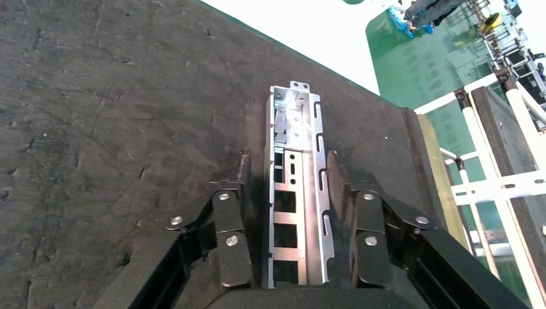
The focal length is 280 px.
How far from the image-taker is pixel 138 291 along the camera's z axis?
76mm

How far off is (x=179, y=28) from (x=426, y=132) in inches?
12.97

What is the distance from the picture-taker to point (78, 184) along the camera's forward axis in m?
0.126

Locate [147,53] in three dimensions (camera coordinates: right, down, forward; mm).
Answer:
(-74, -61, 163)

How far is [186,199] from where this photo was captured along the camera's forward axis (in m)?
0.154

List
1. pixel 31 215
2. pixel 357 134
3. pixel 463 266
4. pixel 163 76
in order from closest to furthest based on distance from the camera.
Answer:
pixel 463 266 → pixel 31 215 → pixel 163 76 → pixel 357 134

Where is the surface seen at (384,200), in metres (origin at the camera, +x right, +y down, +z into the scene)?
(0.045, 0.018, 0.115)

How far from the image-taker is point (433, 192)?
1.055 feet

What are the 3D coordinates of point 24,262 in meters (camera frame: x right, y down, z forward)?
(-0.098, 0.041, 0.109)

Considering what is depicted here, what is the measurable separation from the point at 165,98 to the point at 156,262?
0.105 m

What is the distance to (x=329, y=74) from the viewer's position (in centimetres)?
27.0

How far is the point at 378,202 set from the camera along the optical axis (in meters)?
0.113

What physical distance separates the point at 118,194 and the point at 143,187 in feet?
0.039

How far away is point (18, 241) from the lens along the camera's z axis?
0.361ft

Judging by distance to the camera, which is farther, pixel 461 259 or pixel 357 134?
pixel 357 134

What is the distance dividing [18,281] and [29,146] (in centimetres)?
5.4

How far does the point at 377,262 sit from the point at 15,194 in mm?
140

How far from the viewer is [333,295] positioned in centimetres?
6.9

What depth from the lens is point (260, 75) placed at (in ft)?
0.700

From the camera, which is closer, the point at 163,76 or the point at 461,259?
the point at 461,259

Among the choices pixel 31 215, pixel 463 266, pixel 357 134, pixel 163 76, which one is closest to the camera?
pixel 463 266

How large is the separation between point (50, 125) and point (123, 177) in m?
0.038

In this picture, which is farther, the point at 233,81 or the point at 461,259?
the point at 233,81
